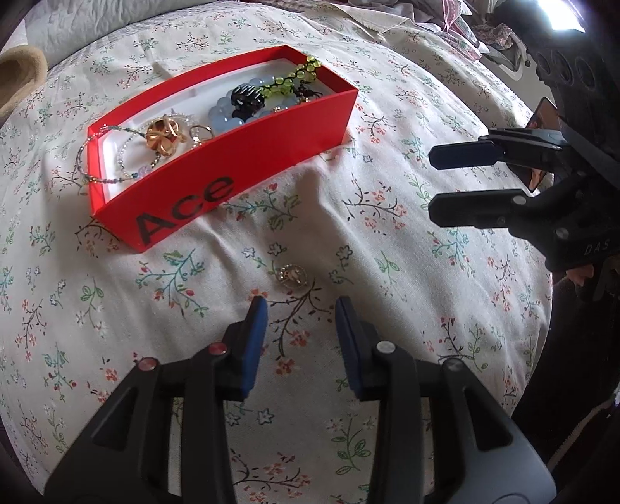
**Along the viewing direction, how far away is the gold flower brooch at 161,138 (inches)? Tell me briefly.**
About 4.7 in.

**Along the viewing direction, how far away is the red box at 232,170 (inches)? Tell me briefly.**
About 5.3 in.

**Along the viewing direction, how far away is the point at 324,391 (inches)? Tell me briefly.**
About 4.4 in.

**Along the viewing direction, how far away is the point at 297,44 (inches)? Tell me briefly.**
About 11.5 in.

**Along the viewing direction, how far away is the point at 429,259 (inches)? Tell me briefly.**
About 5.9 in.

